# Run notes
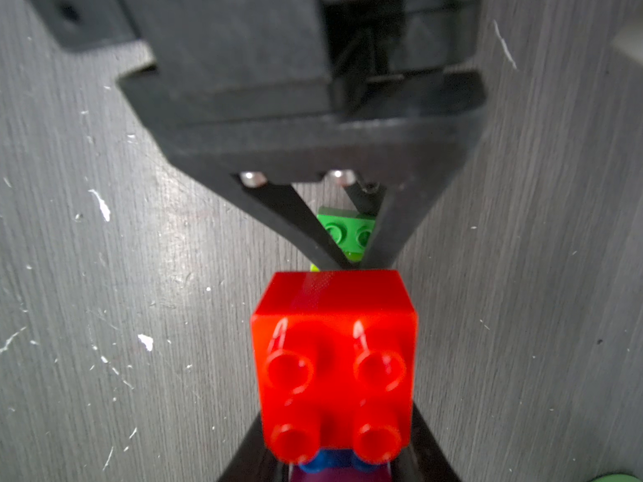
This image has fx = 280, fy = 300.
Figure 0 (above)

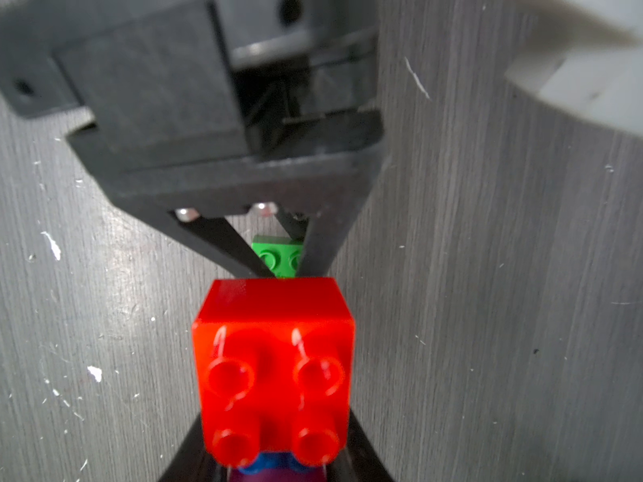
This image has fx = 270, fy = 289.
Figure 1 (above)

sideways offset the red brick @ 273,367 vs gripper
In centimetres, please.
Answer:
left: 0.3 cm
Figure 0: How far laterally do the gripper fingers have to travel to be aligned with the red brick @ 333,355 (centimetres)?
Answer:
left: 0.4 cm
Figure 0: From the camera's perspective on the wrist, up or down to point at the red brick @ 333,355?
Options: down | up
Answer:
up
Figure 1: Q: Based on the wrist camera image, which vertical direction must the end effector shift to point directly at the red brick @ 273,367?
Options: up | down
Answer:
up
